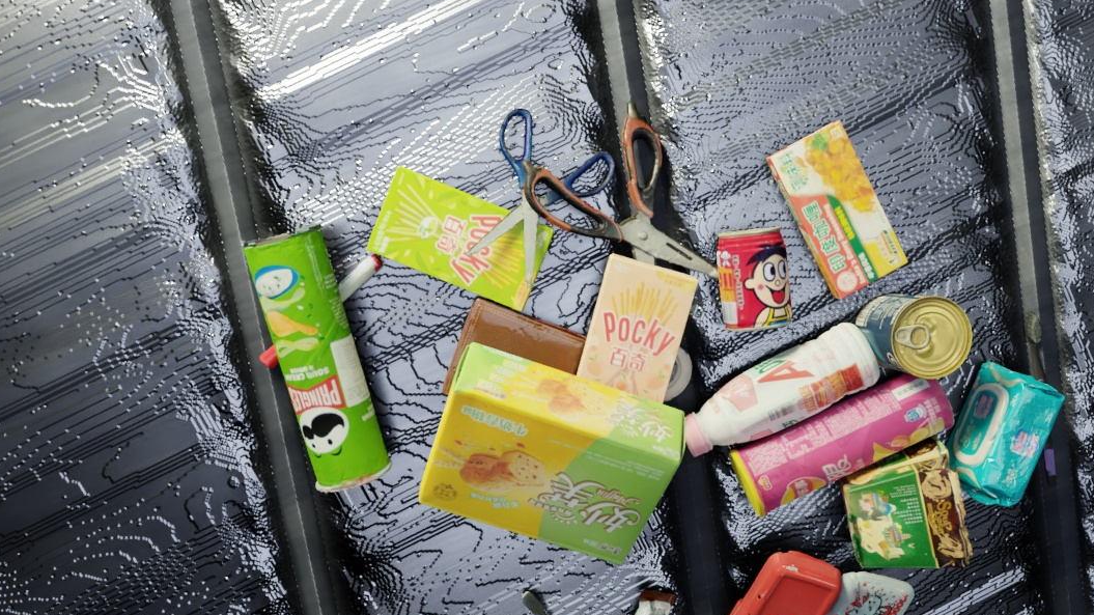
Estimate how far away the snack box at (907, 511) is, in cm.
93.7
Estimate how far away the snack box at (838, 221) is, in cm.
93.0
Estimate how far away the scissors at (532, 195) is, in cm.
89.0
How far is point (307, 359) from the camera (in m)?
0.826
